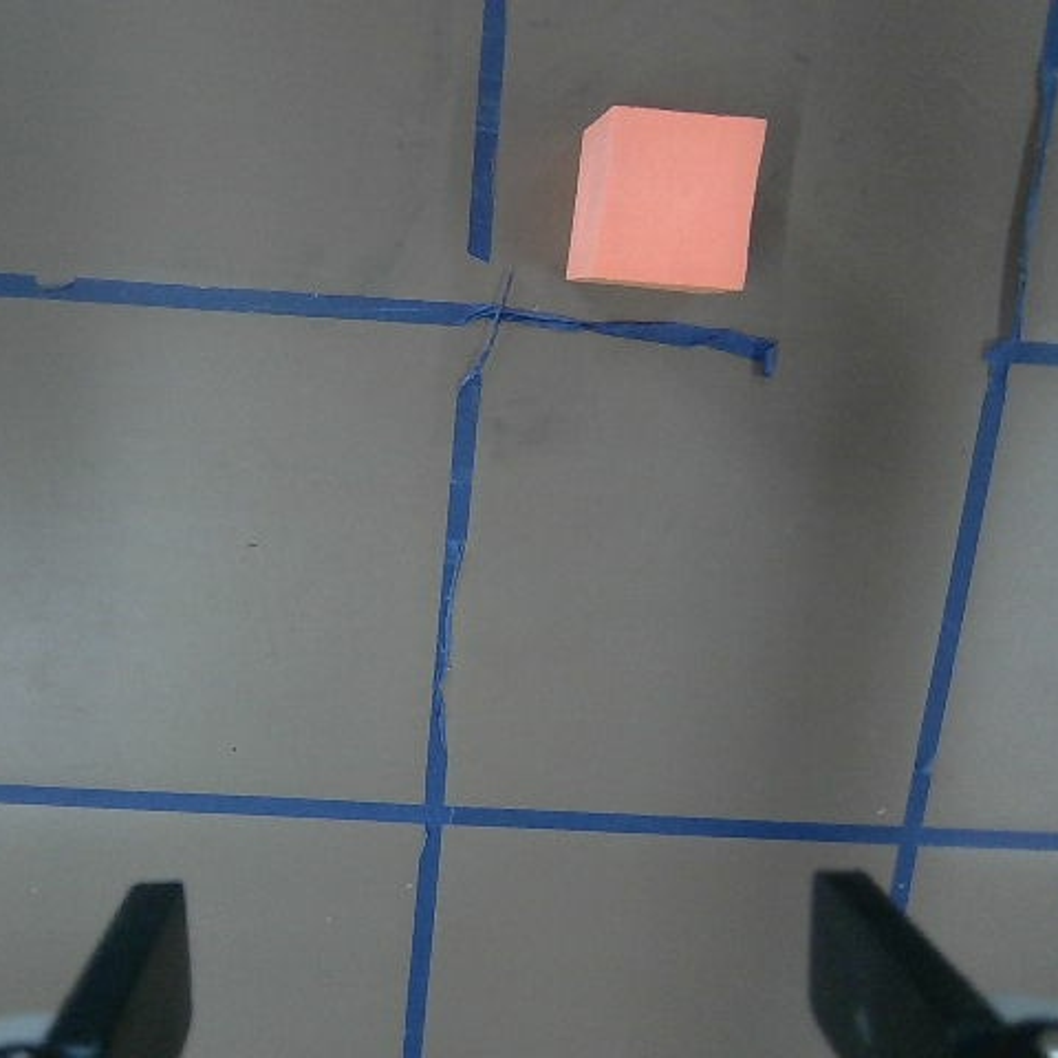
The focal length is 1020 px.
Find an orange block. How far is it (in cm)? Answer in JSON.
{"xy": [664, 203], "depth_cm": 37.8}
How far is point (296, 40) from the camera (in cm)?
41.7
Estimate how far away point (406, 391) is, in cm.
45.0
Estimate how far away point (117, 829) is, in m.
0.49
